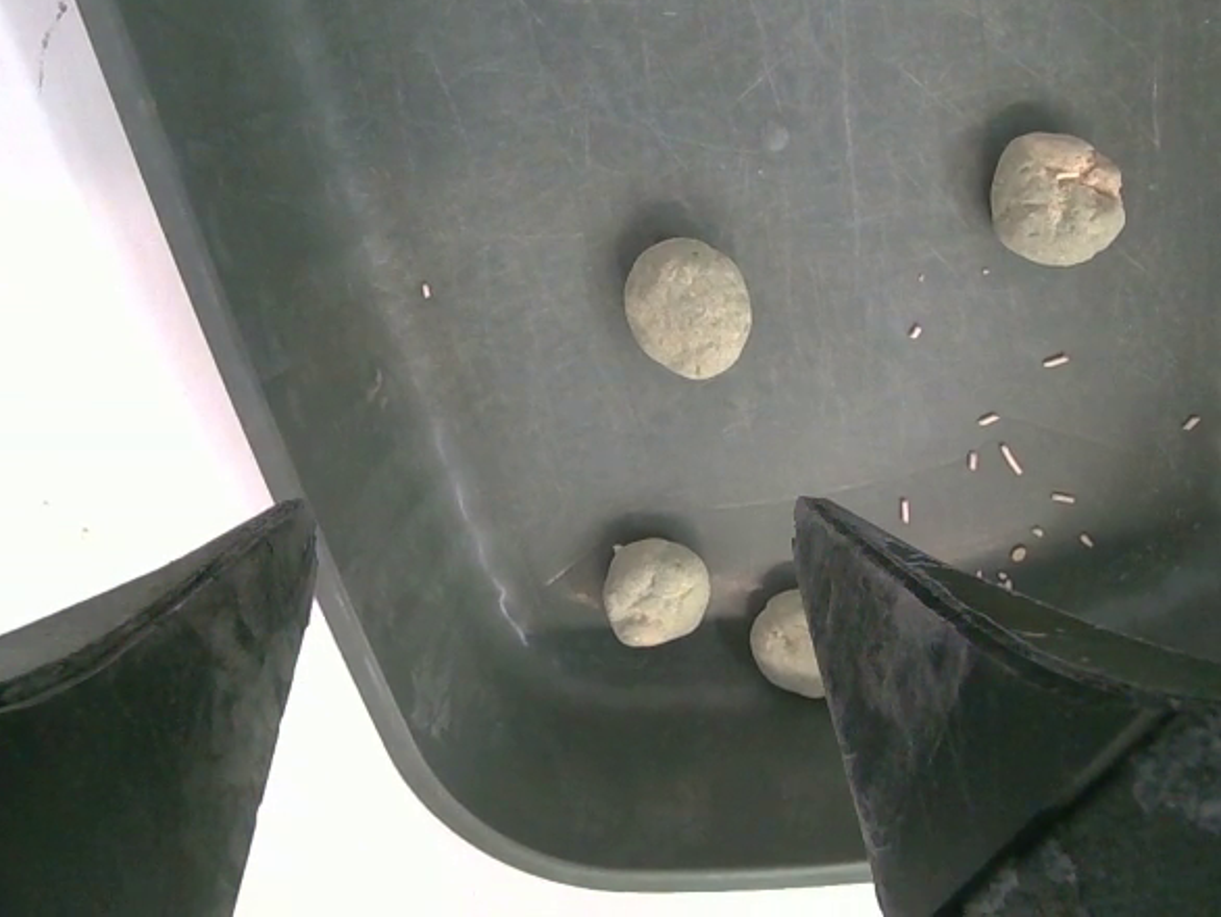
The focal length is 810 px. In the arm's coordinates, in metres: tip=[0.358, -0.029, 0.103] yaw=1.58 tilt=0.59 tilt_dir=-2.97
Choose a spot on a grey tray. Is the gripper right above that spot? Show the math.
Grey tray: at (517, 128)
Going straight down, the gripper lands at: (588, 396)
Gap right in the picture ≈ -0.018 m
Gap up in the picture ≈ 0.072 m
Picture right, in the arm's axes = (cos(yaw), sin(yaw)) = (cos(1.58), sin(1.58)) = (-0.009, 1.000)
Picture up, in the arm's axes = (-sin(yaw), cos(yaw)) = (-1.000, -0.009)
Move = gap right * picture right + gap up * picture up = -0.018 * (-0.009, 1.000) + 0.072 * (-1.000, -0.009) = (-0.072, -0.019) m
New position = tip + move = (0.358, -0.029) + (-0.072, -0.019) = (0.286, -0.048) m
Length of the move = sqrt((-0.072)^2 + (-0.019)^2) = 0.074 m
Lined up (within 0.02 m)? 0.074 >= 0.02, so no
